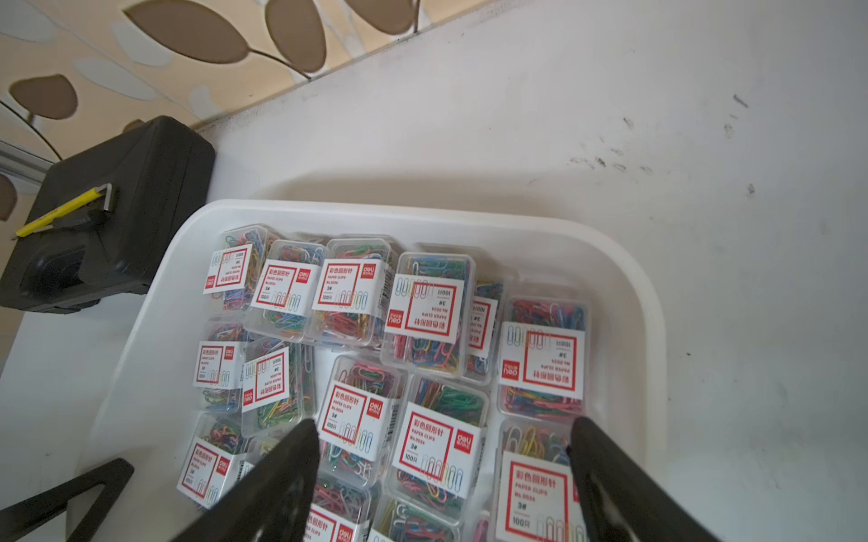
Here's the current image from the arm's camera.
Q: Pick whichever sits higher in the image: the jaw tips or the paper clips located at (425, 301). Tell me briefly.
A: In the image, the paper clips located at (425, 301) appears higher than the jaw tips.
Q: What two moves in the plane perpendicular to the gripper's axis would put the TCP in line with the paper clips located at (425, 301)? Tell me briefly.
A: You'd move 1.2 cm left and 2.3 cm down.
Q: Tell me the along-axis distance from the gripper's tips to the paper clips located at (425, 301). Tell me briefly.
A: About 11.0 cm.
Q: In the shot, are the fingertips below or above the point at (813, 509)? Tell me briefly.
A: In the shot, the fingertips are above the point at (813, 509).
